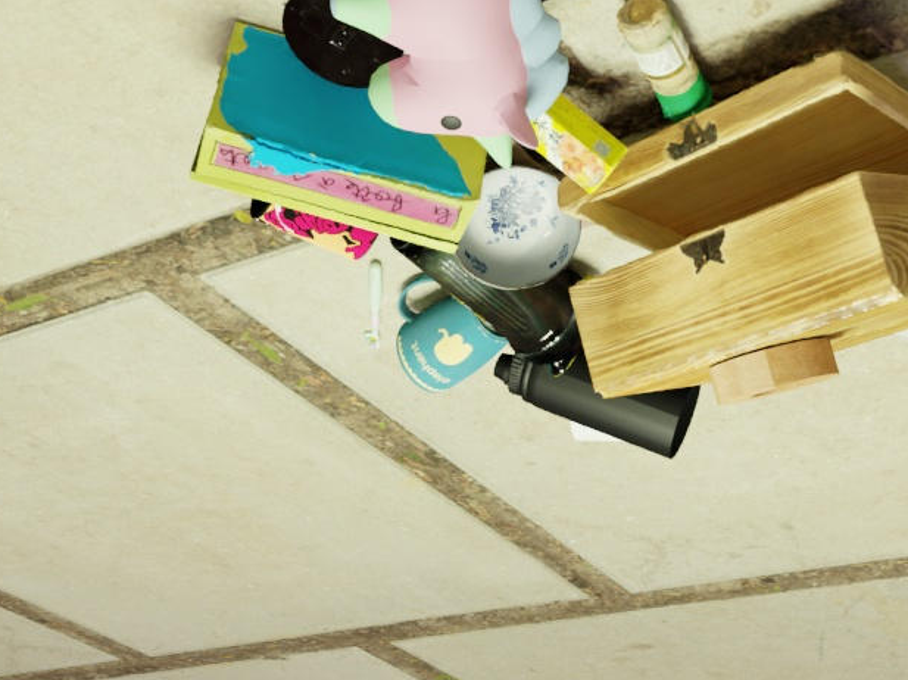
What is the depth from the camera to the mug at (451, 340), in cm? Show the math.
Edges: (404, 282), (493, 360)
True size parallel to the image plane: about 11.7 cm
Apparent size = sqrt((493 - 404)^2 + (360 - 282)^2) = 118 px
Focal length: about 1350 px
Depth = focal length * true size / apparent size = 1350 * 11.7 / 118 = 133.9 cm
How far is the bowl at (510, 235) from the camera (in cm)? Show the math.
Edges: (545, 172), (500, 289)
True size parallel to the image plane: about 10.8 cm
Apparent size = sqrt((545 - 500)^2 + (289 - 172)^2) = 125 px
Depth = focal length * true size / apparent size = 1350 * 10.8 / 125 = 116.6 cm
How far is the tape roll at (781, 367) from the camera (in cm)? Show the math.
Edges: (711, 385), (834, 354)
True size parallel to the image plane: about 9.6 cm
Apparent size = sqrt((834 - 711)^2 + (385 - 354)^2) = 127 px
Depth = focal length * true size / apparent size = 1350 * 9.6 / 127 = 102.0 cm
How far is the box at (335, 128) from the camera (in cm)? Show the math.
Edges: (212, 98), (481, 188)
True size parallel to the image plane: about 22.6 cm
Apparent size = sqrt((481 - 212)^2 + (188 - 98)^2) = 284 px
Depth = focal length * true size / apparent size = 1350 * 22.6 / 284 = 107.4 cm
